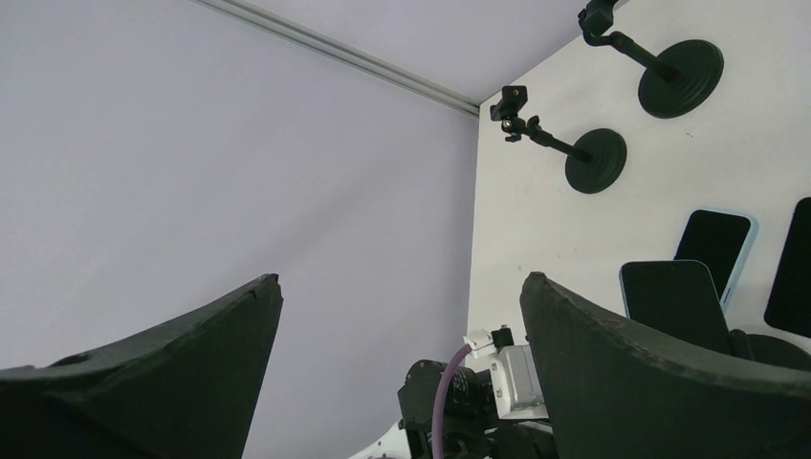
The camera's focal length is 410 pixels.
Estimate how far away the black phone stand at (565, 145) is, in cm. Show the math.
Real size: about 23.8 cm
Endpoints: (491, 108), (620, 173)
Apparent size = sqrt((620 - 491)^2 + (173 - 108)^2) = 144 px
Depth = focal length * real size / apparent size = 410 * 23.8 / 144 = 67.8 cm
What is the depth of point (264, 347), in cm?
13.2
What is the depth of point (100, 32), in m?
0.732
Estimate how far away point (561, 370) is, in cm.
11.3
